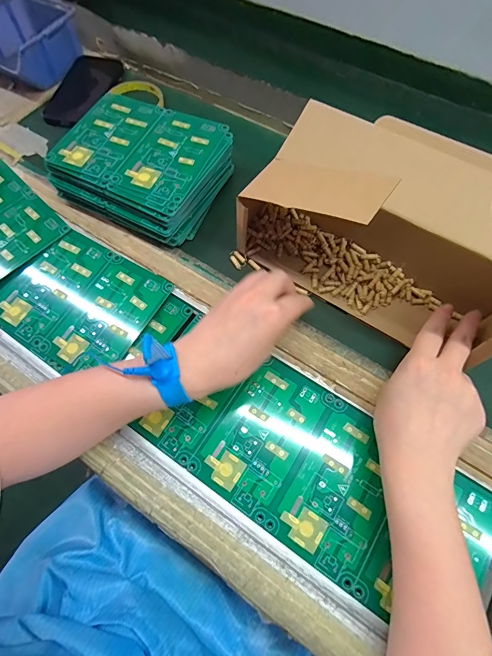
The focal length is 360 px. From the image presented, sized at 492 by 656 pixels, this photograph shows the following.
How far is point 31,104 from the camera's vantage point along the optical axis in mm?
514

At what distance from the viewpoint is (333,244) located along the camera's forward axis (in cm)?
39.7

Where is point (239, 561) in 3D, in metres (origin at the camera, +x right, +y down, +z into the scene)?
(-0.006, 0.190, 0.295)

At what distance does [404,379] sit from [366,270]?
5.04 inches

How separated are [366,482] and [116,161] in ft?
1.353

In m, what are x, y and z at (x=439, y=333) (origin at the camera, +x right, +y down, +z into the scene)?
(0.170, 0.004, 0.328)

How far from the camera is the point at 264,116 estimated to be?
0.499 metres

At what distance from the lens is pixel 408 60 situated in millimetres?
1504

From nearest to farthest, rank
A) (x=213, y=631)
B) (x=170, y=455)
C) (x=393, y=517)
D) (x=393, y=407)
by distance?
(x=393, y=517) < (x=393, y=407) < (x=170, y=455) < (x=213, y=631)

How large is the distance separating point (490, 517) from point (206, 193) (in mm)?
421

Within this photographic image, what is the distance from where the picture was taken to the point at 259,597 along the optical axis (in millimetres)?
287

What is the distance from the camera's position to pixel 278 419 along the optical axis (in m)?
0.352

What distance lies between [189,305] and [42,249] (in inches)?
7.56

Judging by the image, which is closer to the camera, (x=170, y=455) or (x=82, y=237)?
(x=170, y=455)

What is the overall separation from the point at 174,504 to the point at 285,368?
162 millimetres

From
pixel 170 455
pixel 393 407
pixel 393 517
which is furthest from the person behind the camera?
pixel 170 455

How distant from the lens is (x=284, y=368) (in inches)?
14.62

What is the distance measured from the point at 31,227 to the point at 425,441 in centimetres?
47.1

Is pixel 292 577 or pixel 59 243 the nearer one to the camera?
pixel 292 577

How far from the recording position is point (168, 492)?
31.5cm

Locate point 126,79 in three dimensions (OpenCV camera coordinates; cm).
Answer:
(-18.5, -38.4, 55.2)

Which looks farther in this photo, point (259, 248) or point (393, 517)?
point (259, 248)

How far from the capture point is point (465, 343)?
32.0 centimetres
